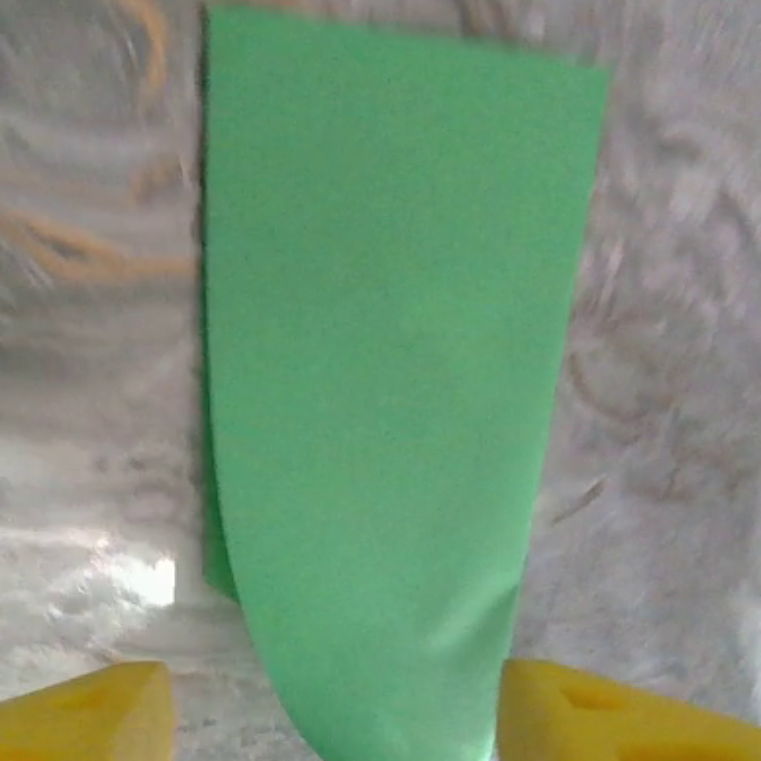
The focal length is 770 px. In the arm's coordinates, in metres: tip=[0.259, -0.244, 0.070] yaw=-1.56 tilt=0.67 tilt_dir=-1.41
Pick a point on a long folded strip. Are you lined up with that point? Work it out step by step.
Long folded strip: pixel (391, 375)
Spot straight below the gripper: (130, 523)
Gap right in the image ≈ 0.058 m
Gap up in the image ≈ 0.017 m
Image right, in the arm's axes = (cos(yaw), sin(yaw)) = (cos(-1.56), sin(-1.56)) = (0.011, -1.000)
Image up, in the arm's axes = (-sin(yaw), cos(yaw)) = (1.000, 0.011)
Move = gap right × image right + gap up × image up = 0.058 × (0.011, -1.000) + 0.017 × (1.000, 0.011) = (0.018, -0.058) m
Goal = tip + move = (0.259, -0.244) + (0.018, -0.058) = (0.277, -0.302) m
Length of the move = √(0.018² + (-0.058)²) = 0.061 m
Lined up (within 0.02 m)? 0.061 ≥ 0.02, so no
